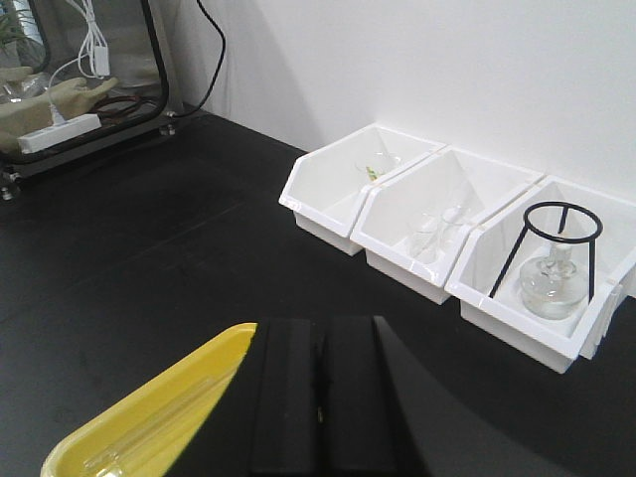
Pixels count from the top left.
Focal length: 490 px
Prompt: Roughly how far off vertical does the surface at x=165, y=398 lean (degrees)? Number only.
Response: 23

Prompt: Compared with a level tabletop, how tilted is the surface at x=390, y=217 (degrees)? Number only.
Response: 85

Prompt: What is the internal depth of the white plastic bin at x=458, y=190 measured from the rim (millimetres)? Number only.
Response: 104

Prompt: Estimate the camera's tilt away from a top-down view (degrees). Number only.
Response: 55

